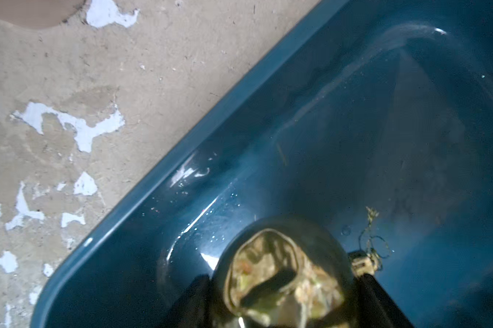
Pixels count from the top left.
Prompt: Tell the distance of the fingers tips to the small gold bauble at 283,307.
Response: About 22 mm

